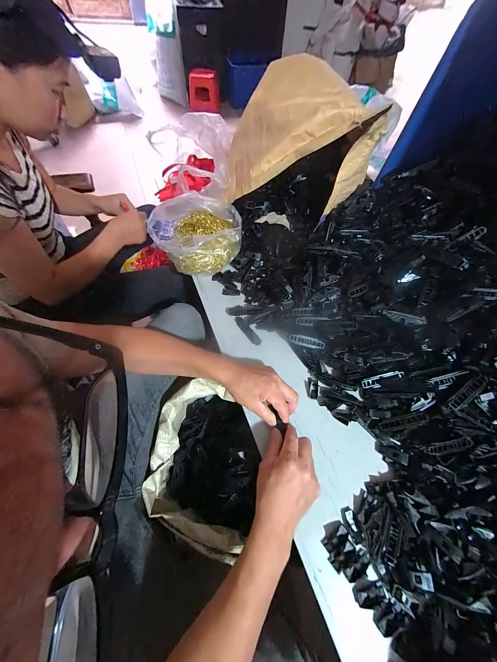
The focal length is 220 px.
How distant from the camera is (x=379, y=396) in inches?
16.09

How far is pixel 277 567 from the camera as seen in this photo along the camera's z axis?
279mm

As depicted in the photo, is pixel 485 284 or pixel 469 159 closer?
pixel 485 284

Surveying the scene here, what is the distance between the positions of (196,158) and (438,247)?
74.6 centimetres

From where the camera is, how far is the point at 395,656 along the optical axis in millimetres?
286

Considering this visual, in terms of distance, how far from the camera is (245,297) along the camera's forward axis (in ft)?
1.77

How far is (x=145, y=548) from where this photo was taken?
0.40m

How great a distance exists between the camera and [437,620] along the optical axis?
0.956 ft

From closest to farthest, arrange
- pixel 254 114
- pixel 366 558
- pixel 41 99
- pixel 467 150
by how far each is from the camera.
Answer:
1. pixel 366 558
2. pixel 41 99
3. pixel 467 150
4. pixel 254 114

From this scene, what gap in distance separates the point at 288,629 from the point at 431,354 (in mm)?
504

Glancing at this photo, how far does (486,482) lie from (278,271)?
527mm

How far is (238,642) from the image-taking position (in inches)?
10.00

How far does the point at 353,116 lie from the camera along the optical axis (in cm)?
43.2

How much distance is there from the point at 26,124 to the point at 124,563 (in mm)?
789

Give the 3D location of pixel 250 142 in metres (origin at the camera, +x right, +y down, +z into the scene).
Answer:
(0.006, -0.472, 0.557)

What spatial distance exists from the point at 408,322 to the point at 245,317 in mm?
322

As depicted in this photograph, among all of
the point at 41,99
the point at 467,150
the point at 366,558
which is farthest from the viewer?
the point at 467,150

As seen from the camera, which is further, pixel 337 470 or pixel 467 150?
pixel 467 150

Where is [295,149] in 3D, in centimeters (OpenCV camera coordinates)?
(10.3, -39.3, 48.1)

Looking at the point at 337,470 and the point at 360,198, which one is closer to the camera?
the point at 337,470

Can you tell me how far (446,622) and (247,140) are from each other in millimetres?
950

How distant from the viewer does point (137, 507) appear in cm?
43.6

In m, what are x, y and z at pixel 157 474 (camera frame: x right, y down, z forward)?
(-0.194, 0.307, 0.473)
